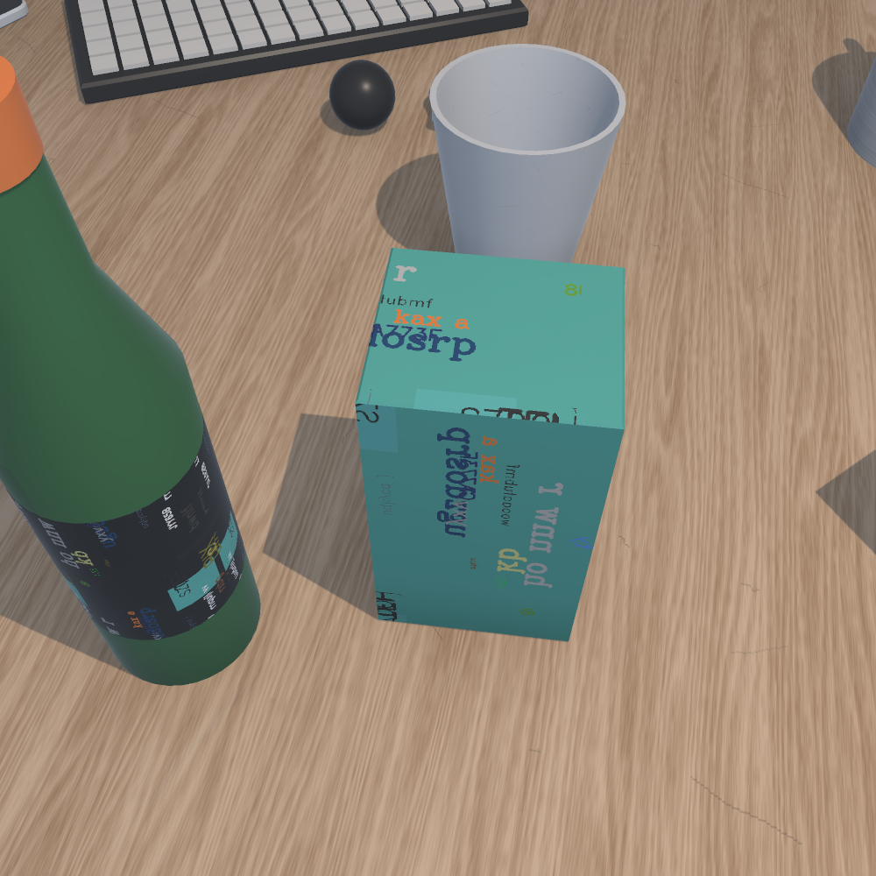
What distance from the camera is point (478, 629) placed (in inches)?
14.26

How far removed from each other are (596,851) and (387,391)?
177 mm

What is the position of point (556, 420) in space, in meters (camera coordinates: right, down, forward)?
(0.033, -0.005, 0.255)

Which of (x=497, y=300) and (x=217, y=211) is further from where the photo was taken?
(x=217, y=211)

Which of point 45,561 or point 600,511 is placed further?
point 45,561

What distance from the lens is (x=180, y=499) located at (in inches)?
10.72

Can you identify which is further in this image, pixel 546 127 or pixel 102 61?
pixel 102 61

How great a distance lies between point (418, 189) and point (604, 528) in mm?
244

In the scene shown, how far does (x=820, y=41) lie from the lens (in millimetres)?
633

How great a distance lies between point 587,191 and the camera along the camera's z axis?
434 millimetres

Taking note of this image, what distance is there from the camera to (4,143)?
18.7 centimetres

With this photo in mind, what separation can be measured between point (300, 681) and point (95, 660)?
0.264 feet

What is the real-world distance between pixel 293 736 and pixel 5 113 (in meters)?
0.23

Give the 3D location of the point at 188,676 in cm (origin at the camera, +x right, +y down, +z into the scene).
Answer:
(-9.3, 9.0, 34.6)

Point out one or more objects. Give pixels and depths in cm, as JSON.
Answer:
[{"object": "ball", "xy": [362, 95], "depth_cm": 53.8}]

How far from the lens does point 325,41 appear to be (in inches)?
23.82

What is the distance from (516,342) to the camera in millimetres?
273

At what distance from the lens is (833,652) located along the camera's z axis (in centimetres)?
35.9
